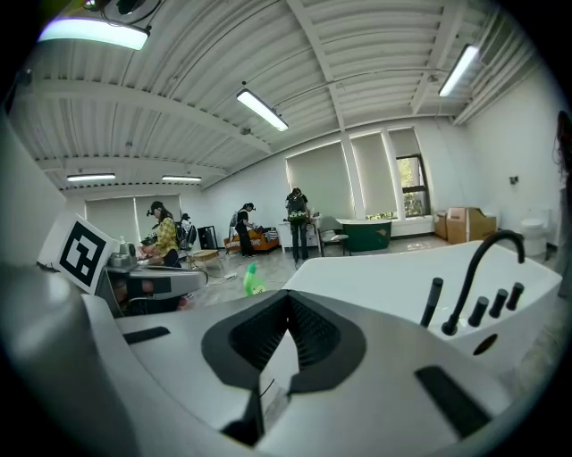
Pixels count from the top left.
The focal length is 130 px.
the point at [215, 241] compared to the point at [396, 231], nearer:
The point at [396, 231].
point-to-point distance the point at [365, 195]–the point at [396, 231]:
1.1 meters.
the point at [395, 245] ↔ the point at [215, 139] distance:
4.3 meters.
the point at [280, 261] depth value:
2.7 meters.
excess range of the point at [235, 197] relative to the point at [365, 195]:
1.6 meters.
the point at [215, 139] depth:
2.4 meters.
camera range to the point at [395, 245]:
2.2 meters.
